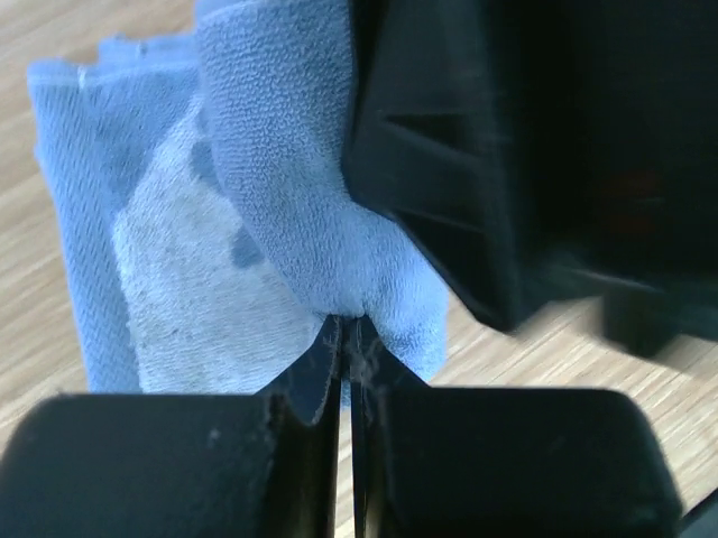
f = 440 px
From where this photo was taken, how far away is the blue towel at (181, 248)?
~15.8 cm
Find the distance between pixel (486, 494) and the camera.
~3.0 cm
Can you tell how far pixel (373, 182) is from the camera?
~10.9 cm
Estimate how far from the lens pixel (26, 470) is.
~3.1 cm
Where along the depth axis is pixel (22, 178), counting from the camera?
~15.1 cm
If you measured straight from the blue towel at (181, 248) to pixel (486, 494) with a ruler, what would you get?
~14.9 cm
